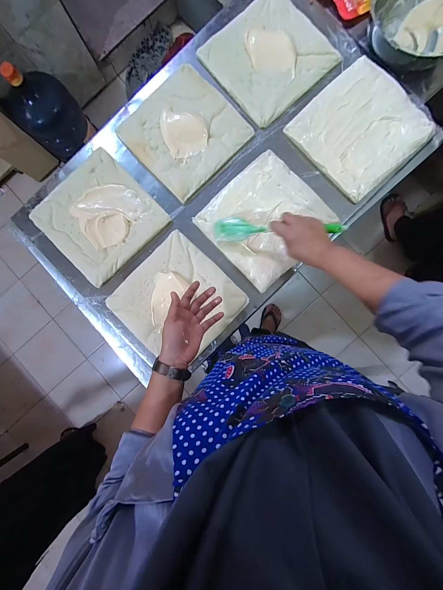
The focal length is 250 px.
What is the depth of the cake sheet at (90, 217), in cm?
61.3
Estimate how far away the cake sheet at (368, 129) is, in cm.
59.4
